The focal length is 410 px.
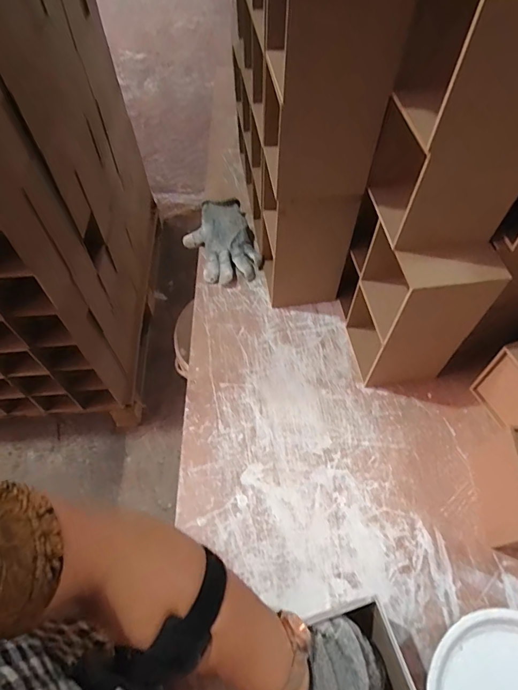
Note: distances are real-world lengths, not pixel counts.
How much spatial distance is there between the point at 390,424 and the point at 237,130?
678 millimetres

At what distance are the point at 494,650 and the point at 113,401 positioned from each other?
41.64 inches

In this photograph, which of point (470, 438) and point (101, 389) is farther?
point (101, 389)

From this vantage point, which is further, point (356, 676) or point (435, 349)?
point (435, 349)

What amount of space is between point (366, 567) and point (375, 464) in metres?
0.123

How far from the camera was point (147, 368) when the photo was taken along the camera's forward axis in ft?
4.488

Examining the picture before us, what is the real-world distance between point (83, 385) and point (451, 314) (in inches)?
38.14

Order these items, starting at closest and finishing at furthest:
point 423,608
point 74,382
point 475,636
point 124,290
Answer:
point 475,636 → point 423,608 → point 74,382 → point 124,290

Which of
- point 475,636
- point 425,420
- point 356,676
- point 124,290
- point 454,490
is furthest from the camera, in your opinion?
point 124,290

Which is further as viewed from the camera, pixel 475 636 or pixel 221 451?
pixel 221 451

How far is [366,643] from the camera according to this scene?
1.180ft

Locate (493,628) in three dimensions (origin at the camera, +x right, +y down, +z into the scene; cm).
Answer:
(23.2, 28.1, 40.8)

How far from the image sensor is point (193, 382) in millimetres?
609

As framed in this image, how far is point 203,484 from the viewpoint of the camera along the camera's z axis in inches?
20.57

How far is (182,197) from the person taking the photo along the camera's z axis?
191.7 cm

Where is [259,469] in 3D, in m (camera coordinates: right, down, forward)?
(0.000, 0.162, 0.534)

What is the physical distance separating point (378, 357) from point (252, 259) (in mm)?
304

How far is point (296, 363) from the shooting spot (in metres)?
0.626

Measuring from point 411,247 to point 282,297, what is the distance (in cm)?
26.2

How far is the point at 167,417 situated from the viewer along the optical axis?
1.330m

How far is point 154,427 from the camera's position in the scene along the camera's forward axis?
1320mm

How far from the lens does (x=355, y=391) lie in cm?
59.6

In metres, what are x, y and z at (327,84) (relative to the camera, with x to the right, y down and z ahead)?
(0.068, -0.257, 0.406)
